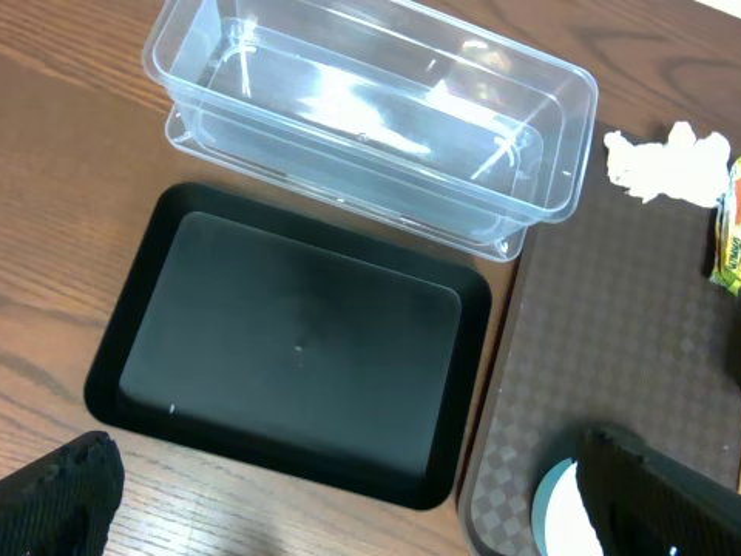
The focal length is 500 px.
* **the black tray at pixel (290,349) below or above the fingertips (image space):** above
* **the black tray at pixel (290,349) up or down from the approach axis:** down
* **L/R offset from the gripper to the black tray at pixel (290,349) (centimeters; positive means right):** -4.3
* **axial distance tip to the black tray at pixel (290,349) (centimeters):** 26.3
